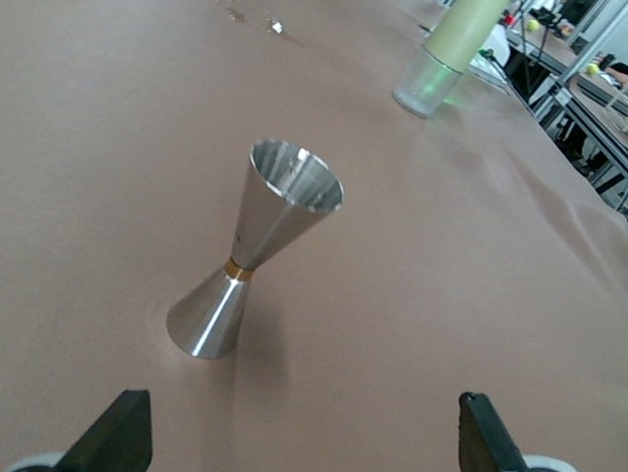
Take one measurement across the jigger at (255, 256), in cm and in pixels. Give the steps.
True size ≈ 12.5 cm
Opposite edges: (204, 357), (308, 152)
Size in pixels = √((308 - 204)² + (357 - 152)²) = 230 px
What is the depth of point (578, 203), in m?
0.837
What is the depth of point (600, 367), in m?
0.499
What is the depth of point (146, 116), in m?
0.416
